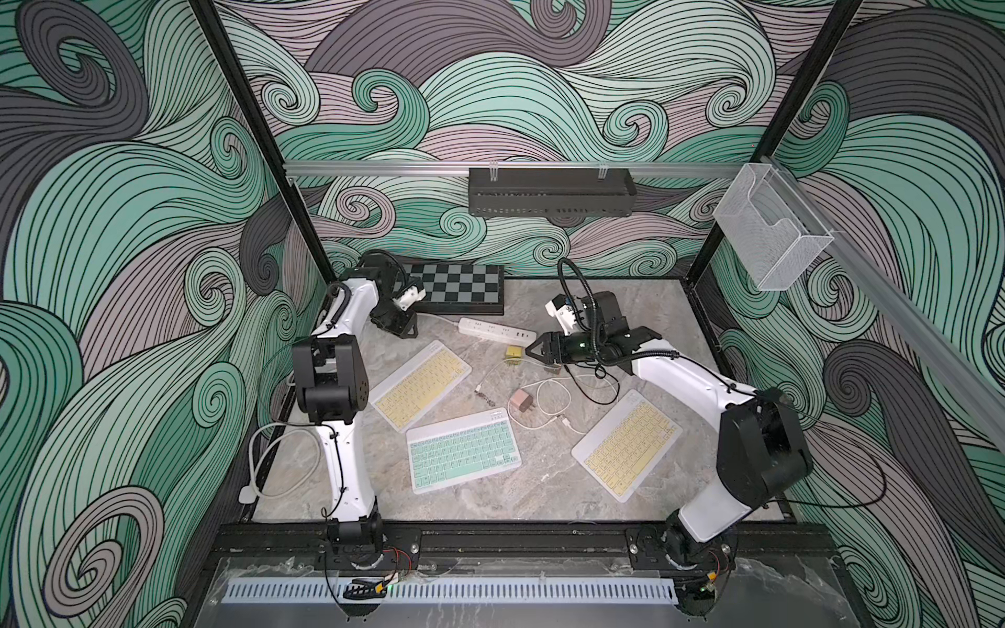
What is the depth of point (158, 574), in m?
0.64
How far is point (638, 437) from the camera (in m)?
0.89
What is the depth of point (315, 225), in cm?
112.8
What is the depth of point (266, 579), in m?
0.72
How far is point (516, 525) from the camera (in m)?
0.78
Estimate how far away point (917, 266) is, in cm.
61.2
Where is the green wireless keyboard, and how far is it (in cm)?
(445, 451), 87.7 cm
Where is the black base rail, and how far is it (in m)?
(227, 546), 0.759 m
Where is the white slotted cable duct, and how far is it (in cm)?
(238, 590), 71.3 cm
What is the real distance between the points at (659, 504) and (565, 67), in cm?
95.7
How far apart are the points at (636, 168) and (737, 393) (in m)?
0.66
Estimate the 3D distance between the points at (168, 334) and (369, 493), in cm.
44.3
